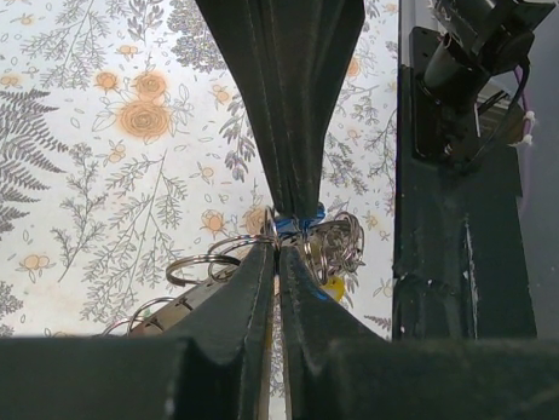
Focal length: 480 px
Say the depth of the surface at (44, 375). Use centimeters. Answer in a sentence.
The surface at (44, 375) has a depth from the camera of 3.2 cm.
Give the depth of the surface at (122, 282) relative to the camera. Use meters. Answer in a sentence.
In camera coordinates, the surface at (122, 282) has a depth of 0.342 m.
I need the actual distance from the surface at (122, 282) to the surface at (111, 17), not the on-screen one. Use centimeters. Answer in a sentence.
The distance from the surface at (122, 282) to the surface at (111, 17) is 28.5 cm.
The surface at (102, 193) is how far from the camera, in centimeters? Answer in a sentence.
The surface at (102, 193) sits 37.4 cm from the camera.
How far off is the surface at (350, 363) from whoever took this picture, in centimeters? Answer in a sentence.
From where the picture was taken, the surface at (350, 363) is about 3.8 cm away.
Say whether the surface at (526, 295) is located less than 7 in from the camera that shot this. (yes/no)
no
